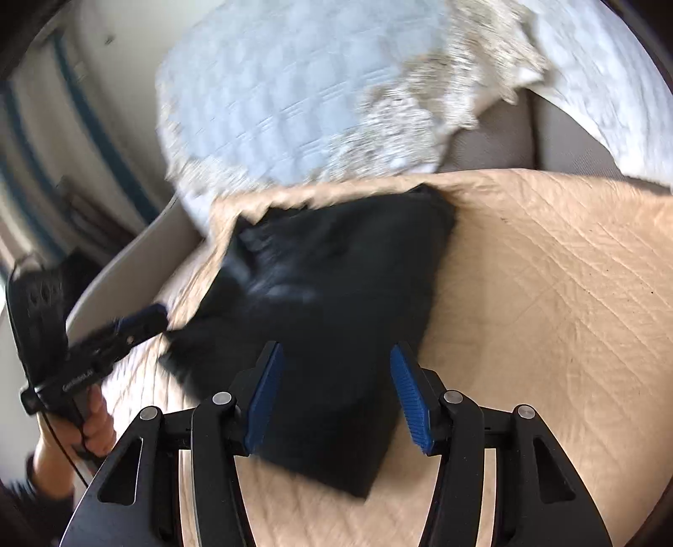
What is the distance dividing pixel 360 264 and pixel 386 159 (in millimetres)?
169

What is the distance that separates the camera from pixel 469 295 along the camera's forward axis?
0.19 m

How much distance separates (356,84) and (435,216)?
0.19 metres

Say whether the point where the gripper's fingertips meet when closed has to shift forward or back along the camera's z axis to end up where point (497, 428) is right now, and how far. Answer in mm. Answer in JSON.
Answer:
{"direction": "back", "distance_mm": 69}

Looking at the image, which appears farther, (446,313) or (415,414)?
(446,313)

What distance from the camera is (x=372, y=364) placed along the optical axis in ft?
0.47

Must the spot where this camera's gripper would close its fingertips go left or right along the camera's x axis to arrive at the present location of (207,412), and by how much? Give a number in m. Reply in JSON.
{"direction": "left", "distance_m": 0.038}

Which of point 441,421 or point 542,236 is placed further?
point 542,236

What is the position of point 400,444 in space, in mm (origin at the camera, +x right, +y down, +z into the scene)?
(43, 103, 140)

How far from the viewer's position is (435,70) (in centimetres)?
19.7

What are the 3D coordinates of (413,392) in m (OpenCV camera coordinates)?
(0.027, 0.037, 0.080)

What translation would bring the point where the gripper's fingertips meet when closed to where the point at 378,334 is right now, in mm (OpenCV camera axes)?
(26, -5, 24)

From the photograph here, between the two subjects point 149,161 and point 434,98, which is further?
point 149,161

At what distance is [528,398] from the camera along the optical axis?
0.410 ft

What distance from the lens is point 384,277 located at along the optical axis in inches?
6.83

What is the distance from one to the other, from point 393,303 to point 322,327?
1.87 inches

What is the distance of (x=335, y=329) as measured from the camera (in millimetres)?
162

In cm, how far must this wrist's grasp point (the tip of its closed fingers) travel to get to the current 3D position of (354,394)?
2.7

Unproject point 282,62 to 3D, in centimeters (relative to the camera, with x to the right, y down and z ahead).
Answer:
(-7.1, -30.4, 26.0)

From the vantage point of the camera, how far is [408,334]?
156mm

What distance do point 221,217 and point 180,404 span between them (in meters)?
0.31

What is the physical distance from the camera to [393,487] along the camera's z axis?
4.74 inches

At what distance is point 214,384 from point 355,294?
0.385 ft

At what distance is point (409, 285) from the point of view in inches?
6.75

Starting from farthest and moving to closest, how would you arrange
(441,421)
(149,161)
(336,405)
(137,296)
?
(149,161), (137,296), (336,405), (441,421)

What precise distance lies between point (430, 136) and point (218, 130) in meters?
0.37

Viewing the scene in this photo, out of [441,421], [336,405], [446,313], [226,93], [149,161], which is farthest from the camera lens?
[149,161]
